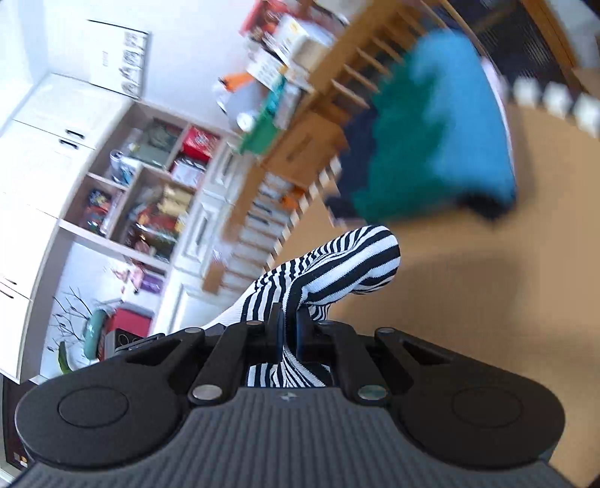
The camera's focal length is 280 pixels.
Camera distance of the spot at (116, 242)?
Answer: Roughly 140.7 cm.
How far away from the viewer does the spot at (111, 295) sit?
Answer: Close to 141.9 cm.
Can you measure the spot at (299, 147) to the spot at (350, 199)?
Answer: Straight line: 78.3 cm.
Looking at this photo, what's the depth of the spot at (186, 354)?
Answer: Its depth is about 7.1 cm.
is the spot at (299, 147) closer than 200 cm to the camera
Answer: Yes
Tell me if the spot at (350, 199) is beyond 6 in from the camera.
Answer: Yes
